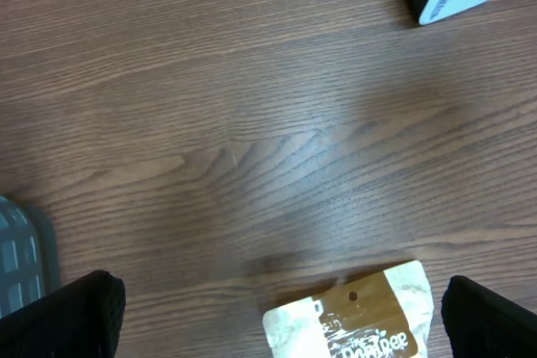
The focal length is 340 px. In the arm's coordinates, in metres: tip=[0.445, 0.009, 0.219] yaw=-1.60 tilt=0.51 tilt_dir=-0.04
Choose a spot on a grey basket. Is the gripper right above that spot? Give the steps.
Grey basket: pixel (2, 273)
Going straight down, the gripper lands at: (276, 220)
Gap right in the picture ≈ -0.190 m
Gap up in the picture ≈ -0.031 m
Picture right, in the arm's axes = (cos(yaw), sin(yaw)) = (cos(-1.60), sin(-1.60)) = (-0.029, -1.000)
Picture up, in the arm's axes = (-sin(yaw), cos(yaw)) = (1.000, -0.029)
Move = gap right × picture right + gap up × picture up = -0.190 × (-0.029, -1.000) + (-0.031) × (1.000, -0.029) = (-0.025, 0.191) m
Goal = tip + move = (0.445, 0.009) + (-0.025, 0.191) = (0.420, 0.200) m
Length of the move = √((-0.025)² + 0.191²) = 0.193 m
Lined up (within 0.02 m)? 0.193 ≥ 0.02, so no
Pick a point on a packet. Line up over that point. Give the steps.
Packet: pixel (363, 321)
Going straight down, the gripper lands at: (276, 220)
Gap right in the picture ≈ 0.070 m
Gap up in the picture ≈ -0.075 m
Picture right, in the arm's axes = (cos(yaw), sin(yaw)) = (cos(-1.60), sin(-1.60)) = (-0.029, -1.000)
Picture up, in the arm's axes = (-sin(yaw), cos(yaw)) = (1.000, -0.029)
Move = gap right × picture right + gap up × picture up = 0.070 × (-0.029, -1.000) + (-0.075) × (1.000, -0.029) = (-0.077, -0.068) m
Goal = tip + move = (0.445, 0.009) + (-0.077, -0.068) = (0.368, -0.059) m
Length of the move = √((-0.077)² + (-0.068)²) = 0.103 m
Lined up before the move (within 0.02 m)? 0.103 ≥ 0.02, so no
